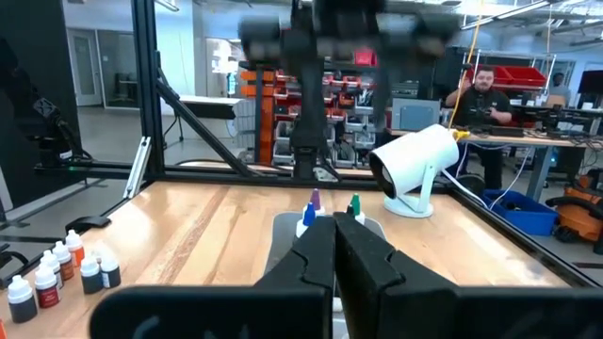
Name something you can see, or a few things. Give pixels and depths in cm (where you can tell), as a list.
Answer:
- person [482,94]
- large white cylinder-shaped lamp [414,161]: 58.3 cm

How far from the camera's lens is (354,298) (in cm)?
7.7

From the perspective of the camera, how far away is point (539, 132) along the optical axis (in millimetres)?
2627

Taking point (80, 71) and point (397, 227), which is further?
point (80, 71)

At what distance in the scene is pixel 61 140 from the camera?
717 millimetres

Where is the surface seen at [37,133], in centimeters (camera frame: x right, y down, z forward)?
(-59.9, -8.5, 68.0)

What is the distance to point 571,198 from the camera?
2.308 m

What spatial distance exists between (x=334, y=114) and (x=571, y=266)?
1951mm

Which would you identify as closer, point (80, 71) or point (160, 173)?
point (160, 173)

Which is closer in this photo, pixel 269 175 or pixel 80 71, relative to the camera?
pixel 269 175

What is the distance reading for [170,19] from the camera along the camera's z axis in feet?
13.759

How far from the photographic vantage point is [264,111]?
8.236 feet

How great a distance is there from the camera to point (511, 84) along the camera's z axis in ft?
11.639

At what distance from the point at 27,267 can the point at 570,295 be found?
545mm

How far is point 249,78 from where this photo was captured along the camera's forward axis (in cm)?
254.7

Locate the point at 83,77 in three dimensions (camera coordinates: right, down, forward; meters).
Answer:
(-2.947, -1.250, 4.049)

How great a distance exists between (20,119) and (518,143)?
2.766m

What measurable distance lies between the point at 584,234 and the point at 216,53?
14.825ft
